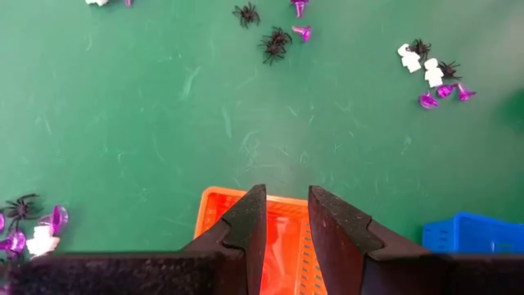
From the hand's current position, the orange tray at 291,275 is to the right.
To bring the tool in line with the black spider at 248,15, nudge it left.
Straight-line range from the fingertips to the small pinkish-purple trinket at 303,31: twenty-six centimetres.
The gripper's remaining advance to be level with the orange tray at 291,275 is ten centimetres.
